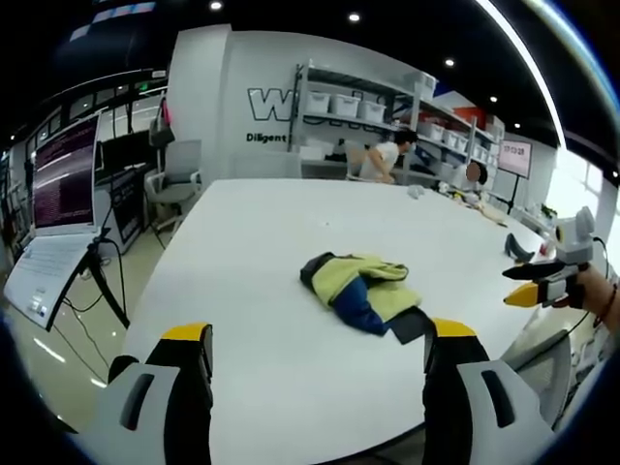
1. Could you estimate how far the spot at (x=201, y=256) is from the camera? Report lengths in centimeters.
44.3 centimeters, roughly.
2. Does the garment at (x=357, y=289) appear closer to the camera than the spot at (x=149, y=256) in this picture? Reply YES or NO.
YES
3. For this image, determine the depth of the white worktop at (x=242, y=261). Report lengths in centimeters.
Somewhere near 45.2 centimeters.
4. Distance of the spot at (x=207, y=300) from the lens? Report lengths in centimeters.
Estimated at 33.1 centimeters.
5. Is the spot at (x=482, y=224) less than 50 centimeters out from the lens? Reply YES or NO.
NO
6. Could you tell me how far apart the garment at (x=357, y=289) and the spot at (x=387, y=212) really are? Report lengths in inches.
22.8 inches
